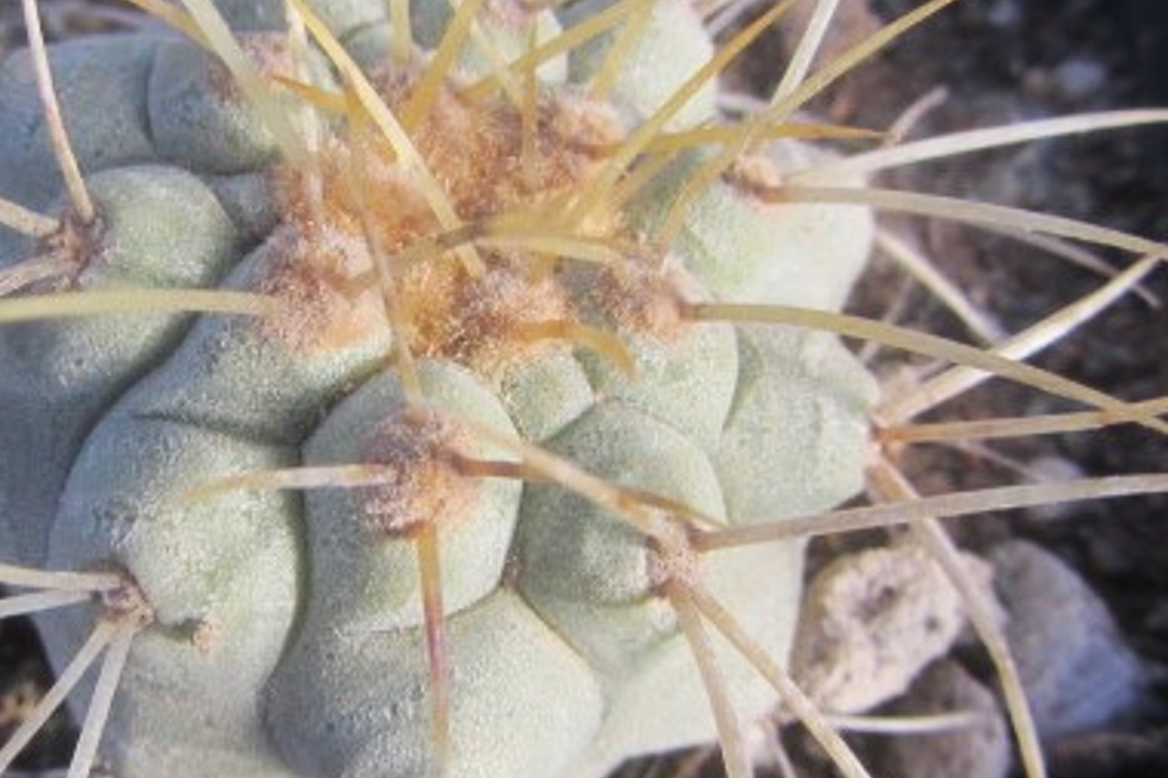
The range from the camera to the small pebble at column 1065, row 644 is 0.161 m.
